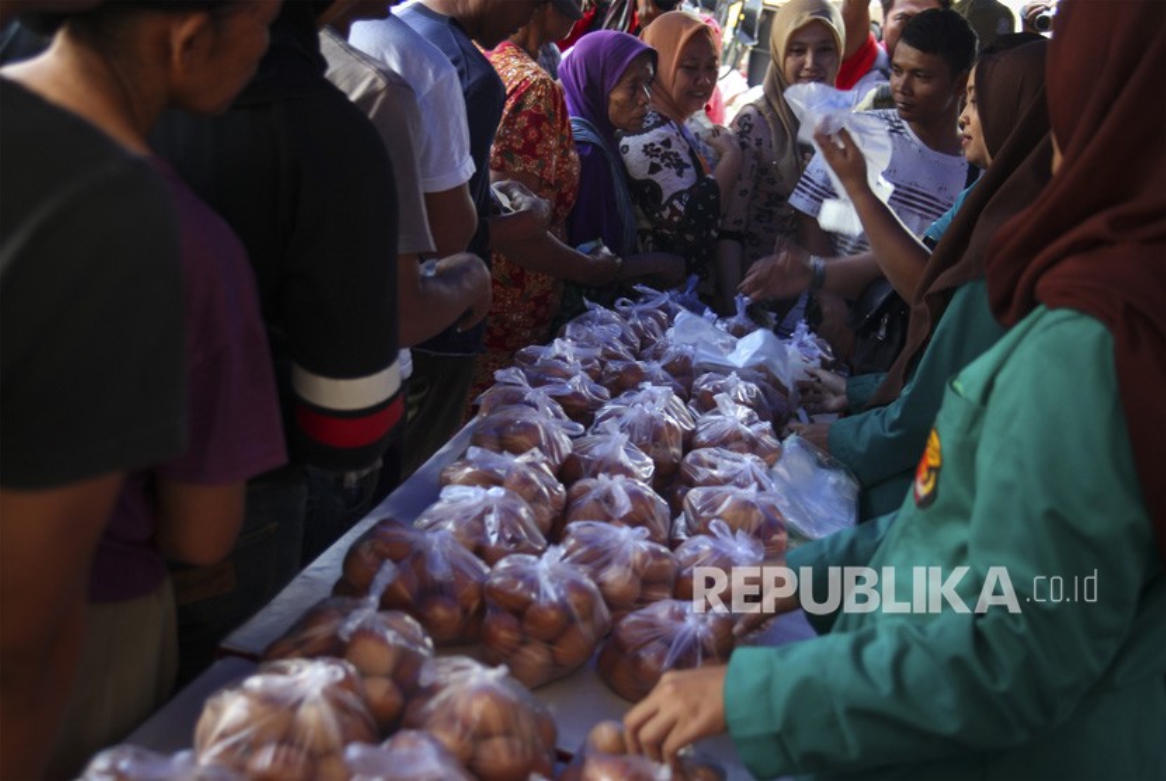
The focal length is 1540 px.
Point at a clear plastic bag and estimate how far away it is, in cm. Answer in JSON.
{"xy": [364, 649], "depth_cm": 205.6}
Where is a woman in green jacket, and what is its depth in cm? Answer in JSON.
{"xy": [947, 276], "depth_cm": 265.4}
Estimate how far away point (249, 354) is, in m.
1.867
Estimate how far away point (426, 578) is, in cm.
226.5
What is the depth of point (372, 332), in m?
2.099
